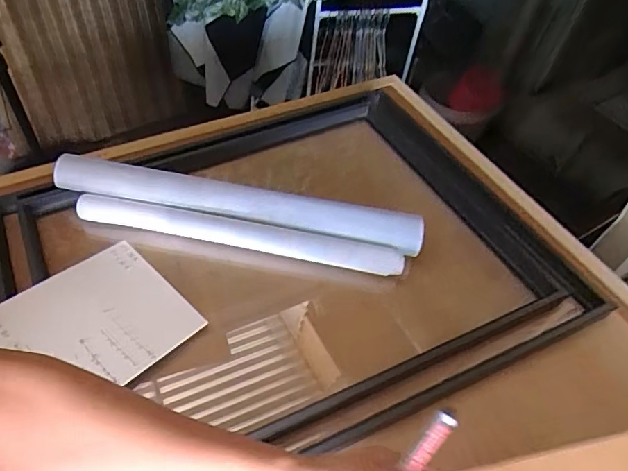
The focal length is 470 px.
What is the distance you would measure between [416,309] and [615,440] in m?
1.930

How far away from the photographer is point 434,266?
2.225 metres

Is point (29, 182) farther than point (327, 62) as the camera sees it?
No

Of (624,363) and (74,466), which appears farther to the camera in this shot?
(624,363)

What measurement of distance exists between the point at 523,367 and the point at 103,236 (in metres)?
0.661

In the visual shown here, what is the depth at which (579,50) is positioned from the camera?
1907mm

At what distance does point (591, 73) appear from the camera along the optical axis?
1931 mm

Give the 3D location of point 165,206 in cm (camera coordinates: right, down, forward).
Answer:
(-24.0, -4.7, 72.7)

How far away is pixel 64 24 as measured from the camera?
1781mm

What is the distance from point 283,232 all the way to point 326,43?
4.106 ft

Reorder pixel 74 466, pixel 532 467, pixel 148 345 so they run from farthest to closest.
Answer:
pixel 148 345
pixel 532 467
pixel 74 466

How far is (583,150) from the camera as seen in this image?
201.5cm

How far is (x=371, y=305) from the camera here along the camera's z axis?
8.325 ft

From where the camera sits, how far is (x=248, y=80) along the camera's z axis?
1.744 m

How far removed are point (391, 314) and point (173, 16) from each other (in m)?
1.802

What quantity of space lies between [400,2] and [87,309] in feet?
4.767

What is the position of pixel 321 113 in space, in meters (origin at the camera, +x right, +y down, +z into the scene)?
(0.009, -0.239, 0.944)

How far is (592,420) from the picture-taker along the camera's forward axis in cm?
63.3

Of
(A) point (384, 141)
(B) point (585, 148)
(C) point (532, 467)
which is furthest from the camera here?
(B) point (585, 148)

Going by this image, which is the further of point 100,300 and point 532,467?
point 100,300

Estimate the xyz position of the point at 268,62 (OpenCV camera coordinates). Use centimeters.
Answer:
(-16.6, -60.3, 165.2)

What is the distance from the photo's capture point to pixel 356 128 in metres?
0.963

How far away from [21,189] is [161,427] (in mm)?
599
